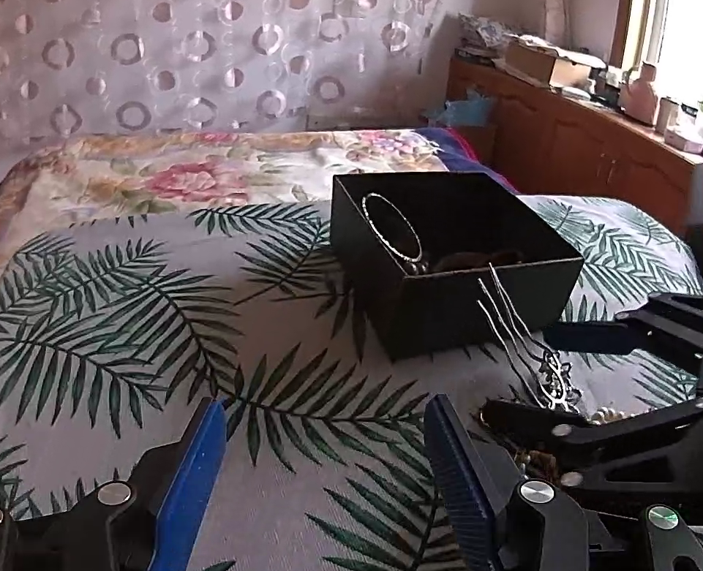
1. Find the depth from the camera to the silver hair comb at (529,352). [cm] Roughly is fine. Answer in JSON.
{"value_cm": 26}
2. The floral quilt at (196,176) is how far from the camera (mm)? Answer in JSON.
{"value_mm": 1126}
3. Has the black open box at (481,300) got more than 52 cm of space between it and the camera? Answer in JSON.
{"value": false}
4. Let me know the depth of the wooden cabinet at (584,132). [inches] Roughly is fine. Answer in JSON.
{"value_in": 58}
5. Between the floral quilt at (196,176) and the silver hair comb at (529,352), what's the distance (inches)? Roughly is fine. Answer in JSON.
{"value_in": 42}
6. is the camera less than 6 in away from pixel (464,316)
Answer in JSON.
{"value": false}
